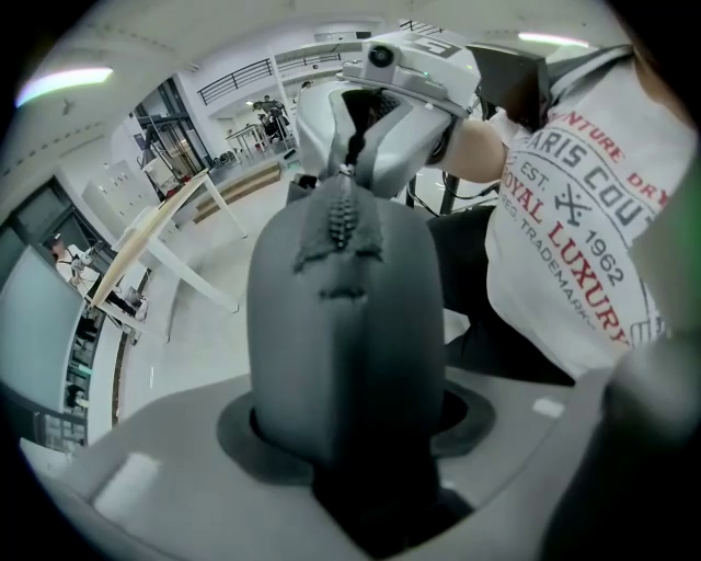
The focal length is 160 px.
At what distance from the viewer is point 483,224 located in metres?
0.291

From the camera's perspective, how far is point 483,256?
0.283 m

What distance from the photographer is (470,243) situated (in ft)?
1.011

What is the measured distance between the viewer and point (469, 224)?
31.9 cm

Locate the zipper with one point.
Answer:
(344, 216)

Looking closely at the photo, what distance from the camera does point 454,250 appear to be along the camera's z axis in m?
0.335

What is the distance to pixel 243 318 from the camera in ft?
2.611

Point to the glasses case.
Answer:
[345, 329]

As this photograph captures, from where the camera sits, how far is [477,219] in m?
0.307
